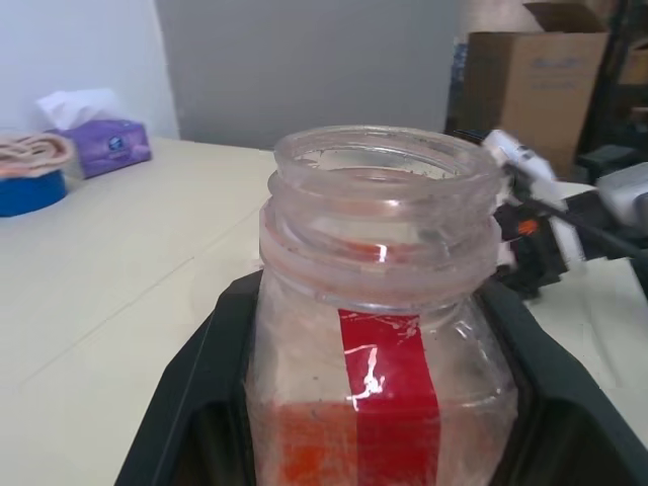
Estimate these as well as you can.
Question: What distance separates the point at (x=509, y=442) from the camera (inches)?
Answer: Around 2.5 in.

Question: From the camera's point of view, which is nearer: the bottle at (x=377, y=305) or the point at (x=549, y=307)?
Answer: The bottle at (x=377, y=305).

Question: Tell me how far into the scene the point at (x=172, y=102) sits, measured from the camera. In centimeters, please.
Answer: Around 81.0 cm.

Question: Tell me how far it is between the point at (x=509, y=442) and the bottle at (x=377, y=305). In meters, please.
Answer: Around 0.031 m.

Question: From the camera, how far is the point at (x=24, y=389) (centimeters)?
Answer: Around 24.4 cm.

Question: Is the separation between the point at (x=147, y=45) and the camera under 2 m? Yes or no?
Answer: Yes.

